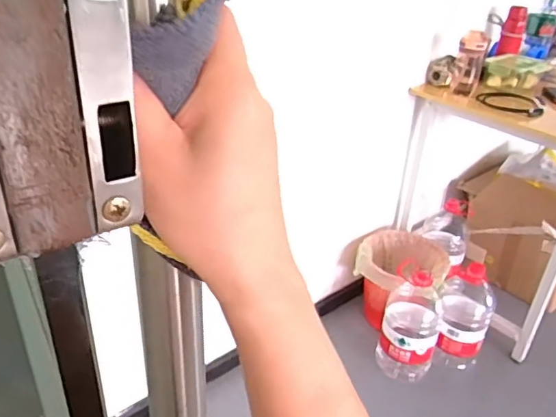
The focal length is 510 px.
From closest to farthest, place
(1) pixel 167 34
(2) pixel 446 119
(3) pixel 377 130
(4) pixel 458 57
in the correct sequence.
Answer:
1. (1) pixel 167 34
2. (4) pixel 458 57
3. (3) pixel 377 130
4. (2) pixel 446 119

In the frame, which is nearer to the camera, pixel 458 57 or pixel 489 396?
pixel 458 57

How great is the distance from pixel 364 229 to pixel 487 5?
83.6cm

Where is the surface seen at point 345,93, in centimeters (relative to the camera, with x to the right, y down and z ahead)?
(20.8, -35.5, 159.4)

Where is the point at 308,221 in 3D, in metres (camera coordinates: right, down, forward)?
(0.099, 0.041, 1.652)

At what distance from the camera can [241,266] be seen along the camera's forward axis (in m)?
0.208

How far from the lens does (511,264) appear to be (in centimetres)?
189.9

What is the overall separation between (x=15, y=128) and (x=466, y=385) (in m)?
1.675

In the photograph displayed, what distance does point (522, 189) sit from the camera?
5.852 feet

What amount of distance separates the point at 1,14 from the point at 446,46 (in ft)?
5.864

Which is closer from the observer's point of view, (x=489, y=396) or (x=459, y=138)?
(x=489, y=396)

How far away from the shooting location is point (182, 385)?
0.312 meters

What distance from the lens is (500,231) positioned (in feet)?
6.035

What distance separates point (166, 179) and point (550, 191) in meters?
1.949

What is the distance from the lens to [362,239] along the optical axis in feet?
5.478

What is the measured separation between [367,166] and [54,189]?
1601mm

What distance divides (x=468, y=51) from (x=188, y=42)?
1.445 m

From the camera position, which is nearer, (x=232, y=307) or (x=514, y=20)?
(x=232, y=307)

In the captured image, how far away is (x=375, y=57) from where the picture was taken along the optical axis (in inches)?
60.86

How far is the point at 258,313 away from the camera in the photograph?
21.1 centimetres

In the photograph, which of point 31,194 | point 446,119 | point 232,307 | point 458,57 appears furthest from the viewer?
point 446,119

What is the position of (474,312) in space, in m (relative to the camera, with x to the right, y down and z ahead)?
(0.568, 0.302, 1.481)

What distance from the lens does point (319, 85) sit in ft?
5.142
